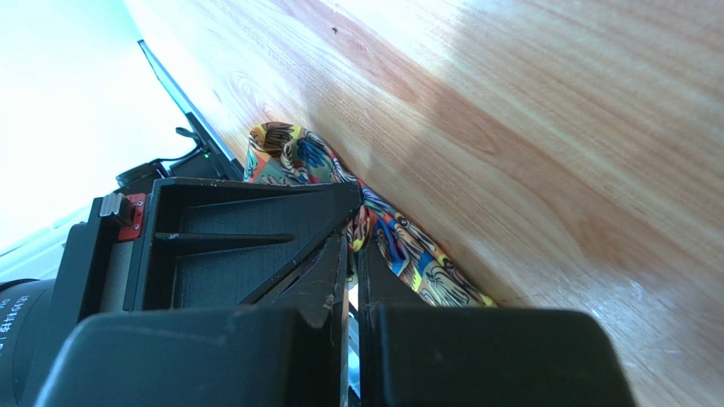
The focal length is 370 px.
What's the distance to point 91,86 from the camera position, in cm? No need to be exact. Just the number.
67
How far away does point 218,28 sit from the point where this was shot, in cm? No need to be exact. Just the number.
22
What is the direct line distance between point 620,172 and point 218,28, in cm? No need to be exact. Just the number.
22
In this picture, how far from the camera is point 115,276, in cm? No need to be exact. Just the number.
13
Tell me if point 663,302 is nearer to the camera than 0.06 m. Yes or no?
no
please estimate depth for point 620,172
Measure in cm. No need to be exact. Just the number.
6
